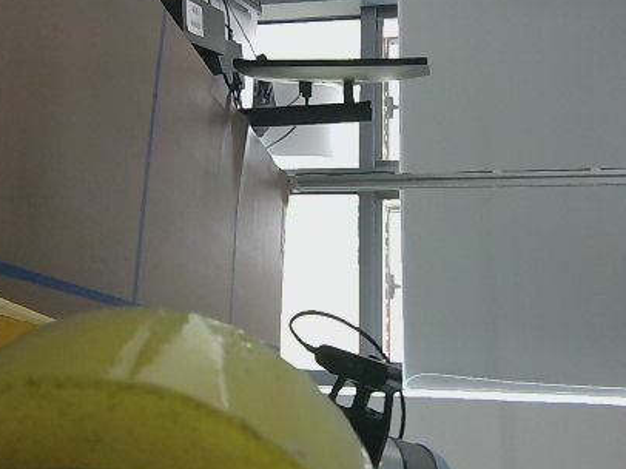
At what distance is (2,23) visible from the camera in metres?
0.59

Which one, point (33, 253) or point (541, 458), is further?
point (541, 458)

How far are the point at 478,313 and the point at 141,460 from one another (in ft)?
8.37

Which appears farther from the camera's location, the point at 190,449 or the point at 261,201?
the point at 261,201

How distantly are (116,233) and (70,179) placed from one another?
0.388 feet

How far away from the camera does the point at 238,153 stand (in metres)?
1.29

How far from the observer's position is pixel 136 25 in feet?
2.82

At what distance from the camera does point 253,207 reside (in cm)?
140.1

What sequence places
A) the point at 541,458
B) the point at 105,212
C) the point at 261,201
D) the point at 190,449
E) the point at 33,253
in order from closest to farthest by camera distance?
the point at 190,449, the point at 33,253, the point at 105,212, the point at 261,201, the point at 541,458

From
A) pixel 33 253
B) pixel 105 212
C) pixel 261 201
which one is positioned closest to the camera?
pixel 33 253

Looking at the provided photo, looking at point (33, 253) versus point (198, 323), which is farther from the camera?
point (33, 253)

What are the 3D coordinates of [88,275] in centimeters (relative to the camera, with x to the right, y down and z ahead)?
(-23.7, 4.3, 75.4)

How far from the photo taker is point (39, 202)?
659 millimetres

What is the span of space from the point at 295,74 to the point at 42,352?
115.8 cm

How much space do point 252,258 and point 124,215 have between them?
0.57m

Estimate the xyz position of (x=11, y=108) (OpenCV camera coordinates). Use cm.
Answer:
(-26.3, -11.0, 61.4)

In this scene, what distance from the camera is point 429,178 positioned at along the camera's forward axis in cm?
159.0

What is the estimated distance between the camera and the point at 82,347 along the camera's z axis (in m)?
0.11

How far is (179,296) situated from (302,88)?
1.767ft

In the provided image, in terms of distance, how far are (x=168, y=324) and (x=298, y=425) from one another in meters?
0.03

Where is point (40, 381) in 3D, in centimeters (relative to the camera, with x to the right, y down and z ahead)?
(-3.8, 2.0, 10.0)

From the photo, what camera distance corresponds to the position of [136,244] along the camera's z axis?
2.853ft

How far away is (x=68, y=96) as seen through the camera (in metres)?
0.71
